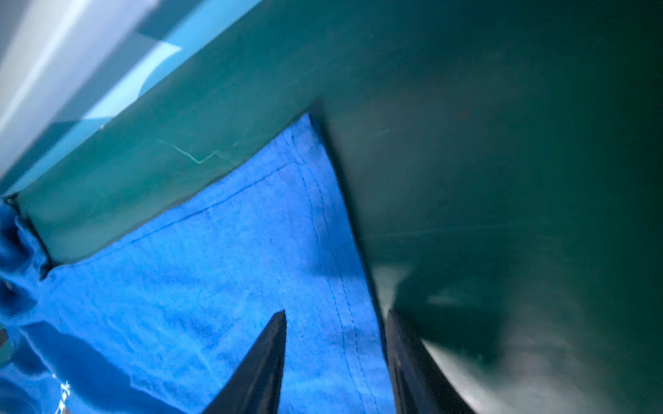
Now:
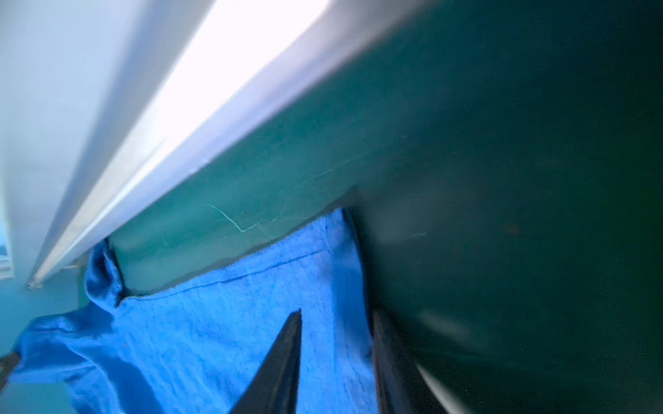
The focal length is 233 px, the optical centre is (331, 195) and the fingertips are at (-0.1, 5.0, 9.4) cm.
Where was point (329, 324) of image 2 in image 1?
[298, 236]
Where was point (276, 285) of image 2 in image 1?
[242, 209]
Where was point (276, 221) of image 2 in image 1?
[238, 144]
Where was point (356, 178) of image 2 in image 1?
[322, 86]
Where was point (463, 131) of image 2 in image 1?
[423, 27]
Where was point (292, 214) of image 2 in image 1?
[256, 134]
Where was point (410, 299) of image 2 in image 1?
[379, 193]
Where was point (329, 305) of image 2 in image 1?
[297, 216]
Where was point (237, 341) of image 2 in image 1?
[200, 277]
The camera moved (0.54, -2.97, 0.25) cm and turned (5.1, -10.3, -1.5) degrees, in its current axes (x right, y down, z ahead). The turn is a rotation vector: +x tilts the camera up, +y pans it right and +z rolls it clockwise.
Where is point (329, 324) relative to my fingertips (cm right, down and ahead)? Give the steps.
Same point in image 1: (298, 236)
Lens distortion: small
With the camera's turn undone = (298, 236) rotated by (-5.1, 10.3, 1.5) degrees = (339, 257)
Shift in y = 257 − 324 = -67 px
Pixels from centre = 257 − 195 = 62 px
Depth = (focal length × move down − pixels from centre × move ahead) / shift = (233 × (-2.97) − 62 × 0.25) / (-67) = (-692.01 − 15.5) / (-67) = -707.51 / (-67) = 10.6 cm
Right of the camera ≈ -0.1 cm
Down from the camera ≈ 5.5 cm
Offset = (right, down, depth) − fingertips = (-0.1, 5.5, 10.6) − (-0.1, 5.0, 9.4) = (0.0, 0.5, 1.2) cm
Would the fingertips close on that exact spot? maybe
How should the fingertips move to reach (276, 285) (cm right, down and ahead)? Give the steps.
Same point in image 1: (242, 209)
Lens distortion: small
With the camera's turn undone = (242, 209) rotated by (-5.1, 10.3, 1.5) degrees = (286, 227)
Shift in y = 227 − 285 = -58 px
Pixels from centre = 227 − 195 = 32 px
Depth = (focal length × move down − pixels from centre × move ahead) / shift = (233 × (-2.97) − 32 × 0.25) / (-58) = (-692.01 − 8) / (-58) = -700.01 / (-58) = 12.1 cm
Right of the camera ≈ -2.9 cm
Down from the camera ≈ 4.4 cm
Offset = (right, down, depth) − fingertips = (-2.9, 4.4, 12.1) − (-0.1, 5.0, 9.4) = (-2.8, -0.6, 2.7) cm
Would the fingertips close on that exact spot? no
